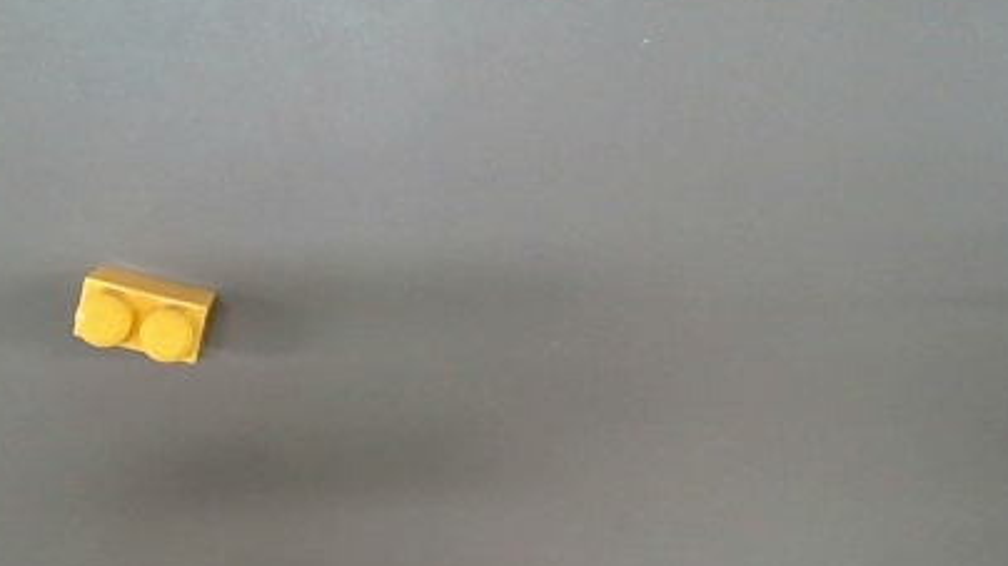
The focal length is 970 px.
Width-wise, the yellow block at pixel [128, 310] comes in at four centimetres.
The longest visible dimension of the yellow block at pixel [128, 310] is six centimetres.
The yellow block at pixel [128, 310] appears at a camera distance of forty-seven centimetres.
